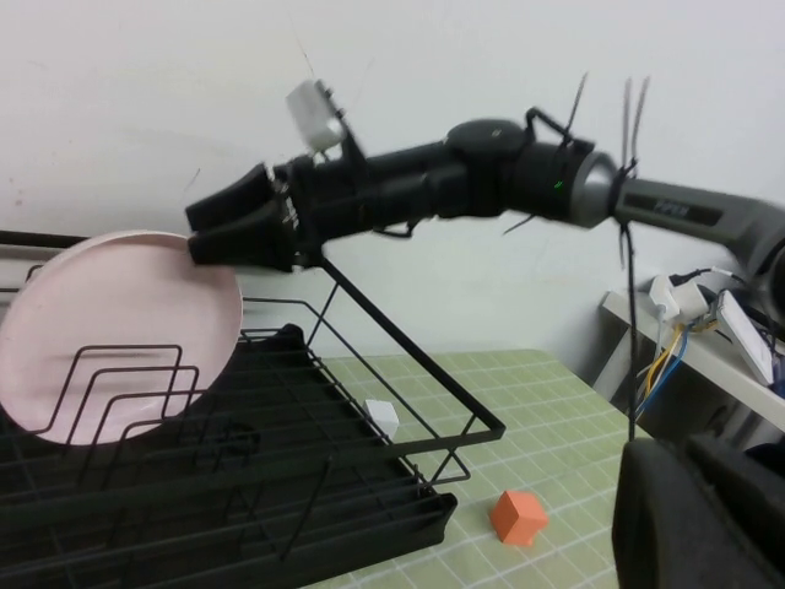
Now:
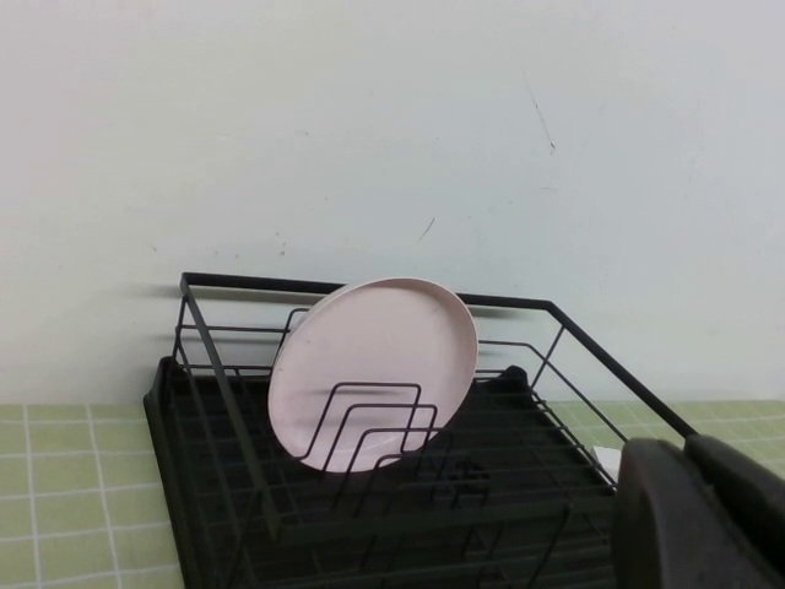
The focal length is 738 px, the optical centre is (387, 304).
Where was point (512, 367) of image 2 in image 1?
[288, 325]
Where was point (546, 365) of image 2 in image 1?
[321, 322]
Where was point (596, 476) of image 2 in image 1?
[367, 429]
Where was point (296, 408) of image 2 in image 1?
[32, 377]
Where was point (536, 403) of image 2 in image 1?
[312, 360]
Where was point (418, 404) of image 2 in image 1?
[179, 366]
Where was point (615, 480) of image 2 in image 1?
[385, 432]
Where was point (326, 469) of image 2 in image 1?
[70, 442]
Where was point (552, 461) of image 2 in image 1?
[323, 417]
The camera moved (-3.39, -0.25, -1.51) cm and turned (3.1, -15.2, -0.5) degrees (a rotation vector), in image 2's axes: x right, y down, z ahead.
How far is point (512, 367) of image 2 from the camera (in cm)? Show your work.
Match in image 1: (288, 325)
Lens distortion: small
Corrected for the turn = (288, 325) rotated by (-3.1, 15.2, 0.5) degrees = (485, 365)
Shift in x = 485 - 512 = -27 px
Pixels from centre = 485 - 387 = 98 px
Depth = (focal length * move right - pixels from centre * move ahead) / shift = (738 * (-3.39) - 98 * (-1.51)) / (-27) = (-2501.82 - (-147.98)) / (-27) = -2353.84 / (-27) = 87.2 cm
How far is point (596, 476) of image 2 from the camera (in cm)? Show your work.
Match in image 1: (367, 429)
Lens distortion: small
Corrected for the turn = (367, 429) rotated by (-3.1, 15.2, 0.5) degrees = (566, 476)
Shift in x = 566 - 596 = -30 px
Pixels from centre = 566 - 387 = 179 px
Depth = (focal length * move right - pixels from centre * move ahead) / shift = (738 * (-3.39) - 179 * (-1.51)) / (-30) = (-2501.82 - (-270.29)) / (-30) = -2231.53 / (-30) = 74.4 cm
